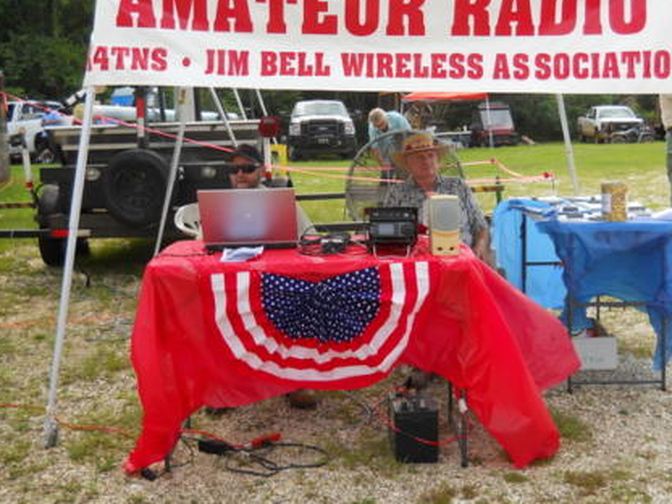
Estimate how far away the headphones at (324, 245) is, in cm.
349.2
